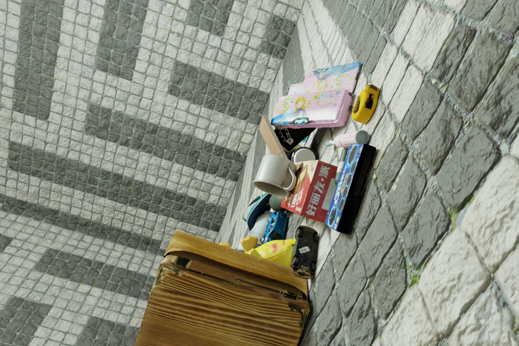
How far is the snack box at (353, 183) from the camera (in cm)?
74.6
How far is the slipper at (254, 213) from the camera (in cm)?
139.6
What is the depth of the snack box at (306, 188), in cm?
94.6
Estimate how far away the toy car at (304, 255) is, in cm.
85.6
